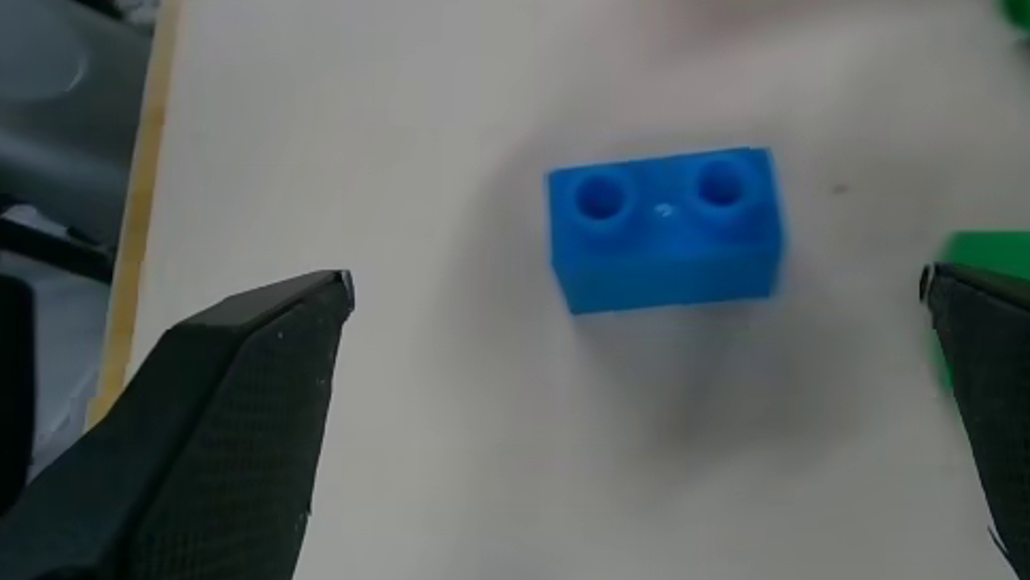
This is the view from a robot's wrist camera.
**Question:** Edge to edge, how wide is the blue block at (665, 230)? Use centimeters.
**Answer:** 3.0 centimeters

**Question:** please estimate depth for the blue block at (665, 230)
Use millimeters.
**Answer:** 112 millimeters

